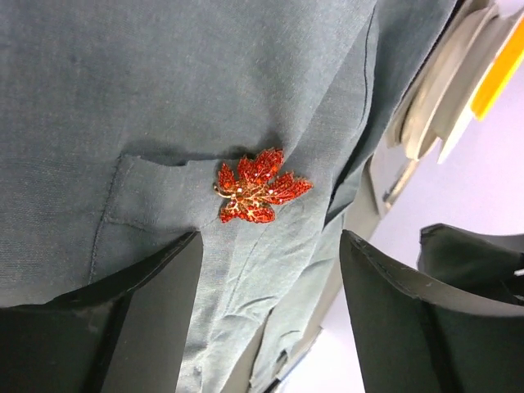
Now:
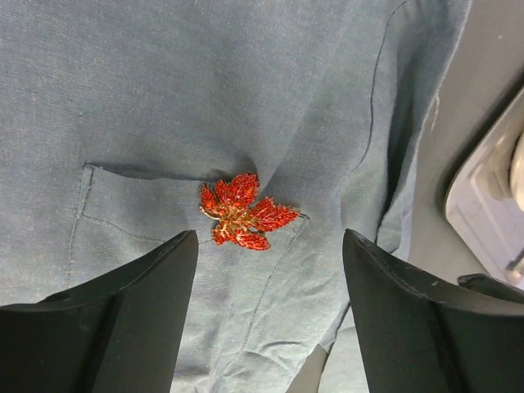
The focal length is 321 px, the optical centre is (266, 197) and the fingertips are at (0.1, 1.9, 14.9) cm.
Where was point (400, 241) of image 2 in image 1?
[355, 195]
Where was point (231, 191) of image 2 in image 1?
[254, 168]
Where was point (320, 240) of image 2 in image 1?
[316, 205]
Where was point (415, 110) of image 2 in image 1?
[391, 81]
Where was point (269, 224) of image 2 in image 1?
[285, 197]
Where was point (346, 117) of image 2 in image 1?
[347, 88]
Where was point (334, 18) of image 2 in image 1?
out of view
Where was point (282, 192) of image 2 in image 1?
[295, 165]
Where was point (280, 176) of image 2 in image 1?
[293, 148]
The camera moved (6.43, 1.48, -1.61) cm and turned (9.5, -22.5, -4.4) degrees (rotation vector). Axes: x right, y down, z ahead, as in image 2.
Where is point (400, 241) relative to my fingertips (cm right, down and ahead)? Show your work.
In image 1: (355, 195)
Lens distortion: small
With the camera's turn undone = (355, 195) rotated by (-9.5, 22.5, 4.4) degrees = (518, 269)
Shift in x = 518 − 400 = 118 px
Pixels from centre = 518 − 266 = 252 px
Depth = (focal length × move right − pixels from centre × move ahead) / shift = (321 × 6.43 − 252 × (-1.61)) / 118 = (2064.03 − (-405.72)) / 118 = 2469.75 / 118 = 20.9 cm
Right of the camera = (x − centre x) × depth / focal length = (400 − 266) × 20.9 / 321 = 8.7 cm
Down from the camera = (y − centre y) × depth / focal length = (241 − 197) × 20.9 / 321 = 2.9 cm
From the fingertips = (right, down, depth) − fingertips = (8.7, 2.9, 20.9) − (0.1, 1.9, 14.9) = (8.6, 1.0, 6.0) cm
Is that point where the fingertips would close? no
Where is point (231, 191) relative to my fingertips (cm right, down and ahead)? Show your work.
In image 1: (254, 168)
Lens distortion: small
With the camera's turn undone = (254, 168) rotated by (-9.5, 22.5, 4.4) degrees = (386, 226)
Shift in x = 386 − 231 = 155 px
Pixels from centre = 386 − 266 = 120 px
Depth = (focal length × move right − pixels from centre × move ahead) / shift = (321 × 6.43 − 120 × (-1.61)) / 155 = (2064.03 − (-193.2)) / 155 = 2257.23 / 155 = 14.6 cm
Right of the camera = (x − centre x) × depth / focal length = (231 − 266) × 14.6 / 321 = -1.6 cm
Down from the camera = (y − centre y) × depth / focal length = (191 − 197) × 14.6 / 321 = -0.3 cm
From the fingertips = (right, down, depth) − fingertips = (-1.6, -0.3, 14.6) − (0.1, 1.9, 14.9) = (-1.7, -2.2, -0.3) cm
Is that point where the fingertips would close? maybe
